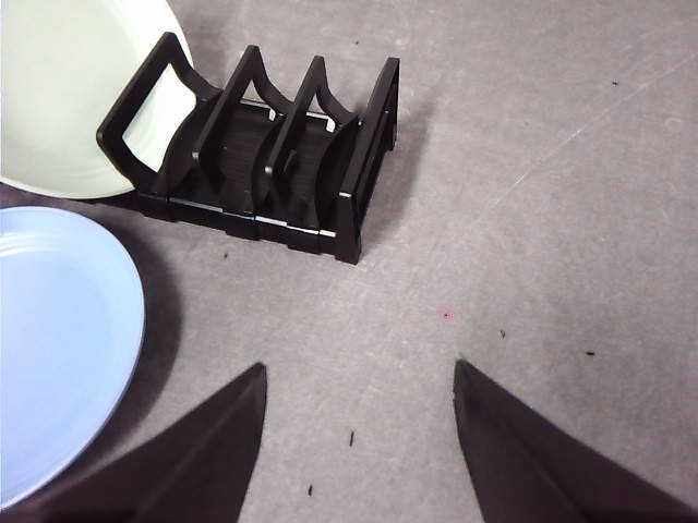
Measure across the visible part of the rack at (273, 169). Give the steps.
True span ≈ 12.3 cm
Edges: (224, 230), (263, 63)
Apparent span = √((263 - 224)² + (230 - 63)²) = 171 px
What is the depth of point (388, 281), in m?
0.34
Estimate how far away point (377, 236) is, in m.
0.35
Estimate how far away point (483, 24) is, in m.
0.46
